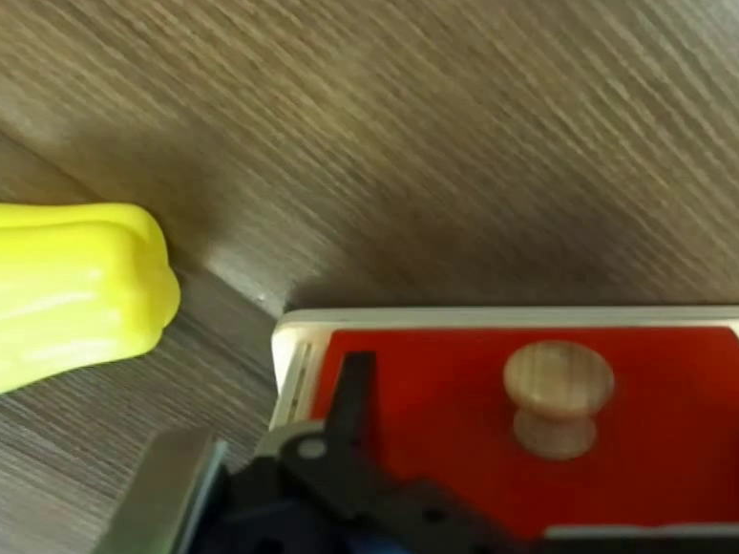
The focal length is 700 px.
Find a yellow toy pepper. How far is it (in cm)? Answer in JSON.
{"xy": [33, 297], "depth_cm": 17.2}
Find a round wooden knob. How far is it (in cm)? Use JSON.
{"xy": [559, 382], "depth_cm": 16.1}
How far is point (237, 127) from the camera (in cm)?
19.0
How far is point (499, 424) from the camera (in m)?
0.165
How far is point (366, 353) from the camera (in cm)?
15.0
